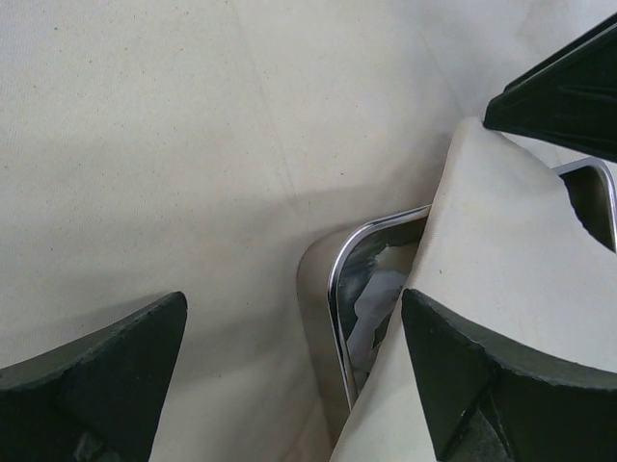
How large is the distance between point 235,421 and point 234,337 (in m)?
0.039

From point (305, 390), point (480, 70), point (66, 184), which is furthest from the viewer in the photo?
point (480, 70)

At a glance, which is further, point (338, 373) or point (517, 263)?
point (517, 263)

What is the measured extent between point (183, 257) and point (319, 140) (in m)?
0.089

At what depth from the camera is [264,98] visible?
7.02 inches

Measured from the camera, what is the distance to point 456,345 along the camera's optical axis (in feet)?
0.309

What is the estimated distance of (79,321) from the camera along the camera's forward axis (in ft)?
0.470

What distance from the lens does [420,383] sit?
12.5cm

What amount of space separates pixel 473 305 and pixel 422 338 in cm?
6.9

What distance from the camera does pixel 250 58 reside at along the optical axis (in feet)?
0.574

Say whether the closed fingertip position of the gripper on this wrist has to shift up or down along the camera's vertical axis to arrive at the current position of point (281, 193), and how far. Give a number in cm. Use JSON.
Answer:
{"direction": "up", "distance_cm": 4.4}

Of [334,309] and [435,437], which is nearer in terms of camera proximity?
[435,437]

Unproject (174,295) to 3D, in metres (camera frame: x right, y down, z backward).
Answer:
(-0.051, 0.023, -0.138)

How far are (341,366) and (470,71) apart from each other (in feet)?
0.687

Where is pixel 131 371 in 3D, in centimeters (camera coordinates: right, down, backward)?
(-5.0, 3.7, -10.1)

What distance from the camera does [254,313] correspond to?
0.580 ft

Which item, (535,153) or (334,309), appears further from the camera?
(535,153)

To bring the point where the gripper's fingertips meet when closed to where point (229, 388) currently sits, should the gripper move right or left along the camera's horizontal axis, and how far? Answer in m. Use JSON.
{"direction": "left", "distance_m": 0.031}

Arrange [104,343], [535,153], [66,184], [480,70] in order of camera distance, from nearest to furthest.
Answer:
[104,343] → [66,184] → [480,70] → [535,153]

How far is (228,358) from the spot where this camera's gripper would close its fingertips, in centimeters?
5.1

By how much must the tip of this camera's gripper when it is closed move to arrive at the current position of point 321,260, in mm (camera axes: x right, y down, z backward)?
(11, -12, -23)

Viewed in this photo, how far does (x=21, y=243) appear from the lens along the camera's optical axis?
0.441 feet

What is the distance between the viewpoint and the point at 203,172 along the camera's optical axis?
0.165 metres

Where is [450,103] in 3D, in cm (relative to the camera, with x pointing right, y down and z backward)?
(8.7, -8.3, -23.8)

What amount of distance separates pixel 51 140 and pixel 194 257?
6.9cm

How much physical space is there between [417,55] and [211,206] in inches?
6.11

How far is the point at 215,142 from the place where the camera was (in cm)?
16.8
